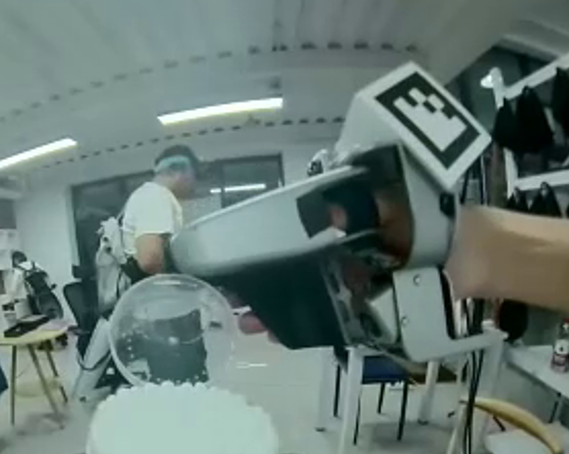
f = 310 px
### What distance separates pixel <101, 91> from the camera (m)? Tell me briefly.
The camera is 2.74 m from pixel <101, 91>.

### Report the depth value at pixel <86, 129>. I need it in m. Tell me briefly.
Somewhere near 3.57 m.

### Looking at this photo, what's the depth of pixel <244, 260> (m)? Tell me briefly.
Around 0.14 m.

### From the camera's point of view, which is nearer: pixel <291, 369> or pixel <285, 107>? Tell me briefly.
The closer one is pixel <291, 369>.

